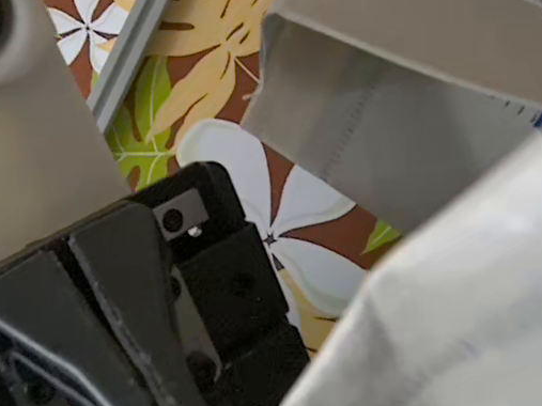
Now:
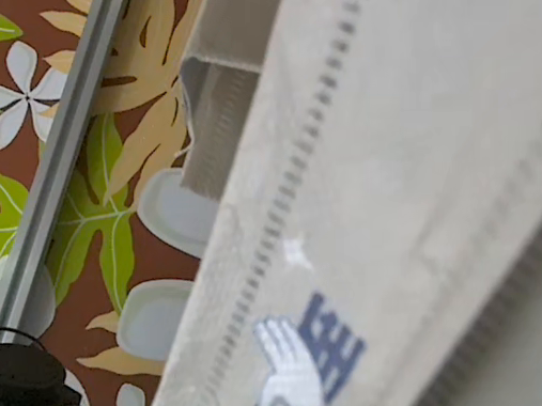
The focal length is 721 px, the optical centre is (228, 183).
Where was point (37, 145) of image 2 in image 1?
[91, 75]
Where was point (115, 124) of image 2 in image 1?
[167, 67]
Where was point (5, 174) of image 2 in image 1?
hidden
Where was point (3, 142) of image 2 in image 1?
[59, 66]
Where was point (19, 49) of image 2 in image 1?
out of view
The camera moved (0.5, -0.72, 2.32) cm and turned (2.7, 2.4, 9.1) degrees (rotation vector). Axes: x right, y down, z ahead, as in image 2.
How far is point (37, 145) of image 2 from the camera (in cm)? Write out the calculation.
Match in image 1: (91, 75)
Lens distortion: small, but non-square pixels can throw off triangulation
Depth ≈ 72.9 cm
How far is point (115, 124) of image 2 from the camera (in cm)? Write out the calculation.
Match in image 1: (167, 67)
Lens distortion: small, but non-square pixels can throw off triangulation
Depth ≈ 74.3 cm
